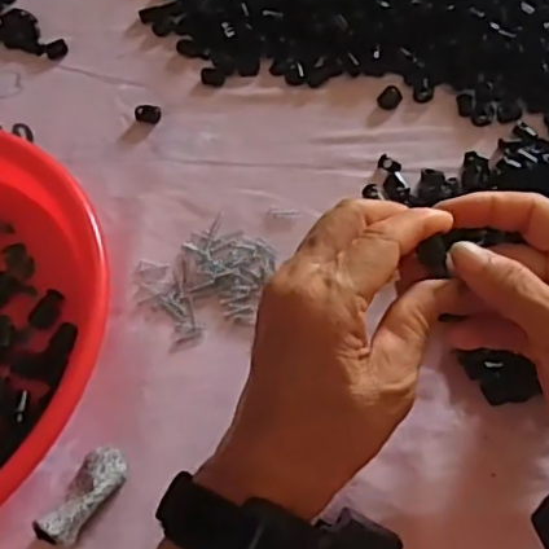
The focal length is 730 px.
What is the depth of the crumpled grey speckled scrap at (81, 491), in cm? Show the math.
Edge pixels: (120, 450), (47, 542)
Physical size ≈ 5.5 cm
Size in pixels = √((120 - 47)² + (542 - 450)²) = 117 px
Depth = focal length × physical size / size in pixels = 730 × 5.5 / 117 = 34.3 cm
